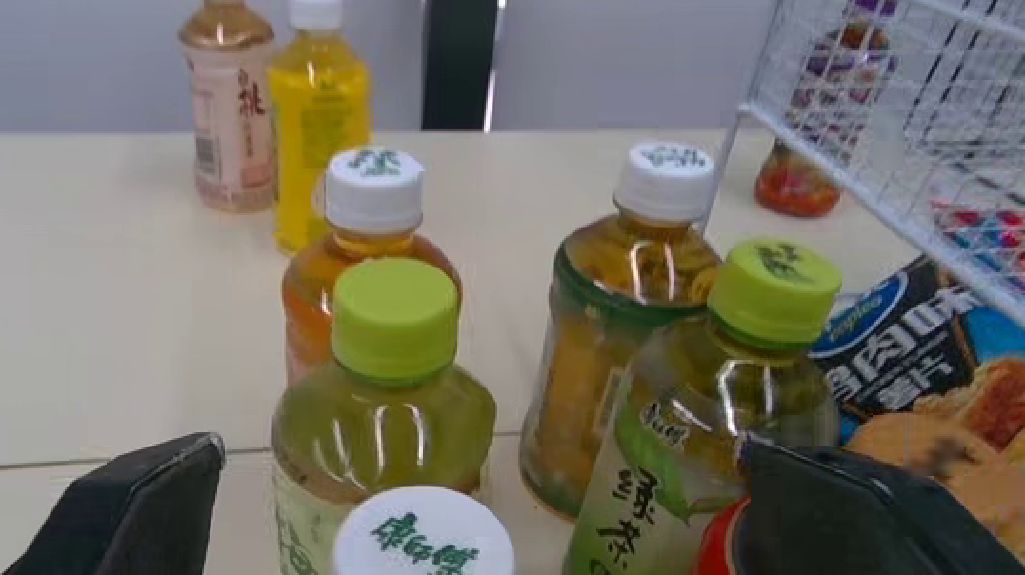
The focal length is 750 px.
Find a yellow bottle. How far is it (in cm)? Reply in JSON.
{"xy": [315, 79], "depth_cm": 41.7}
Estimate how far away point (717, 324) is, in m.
0.208
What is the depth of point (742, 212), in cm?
57.3
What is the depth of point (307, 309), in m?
0.249
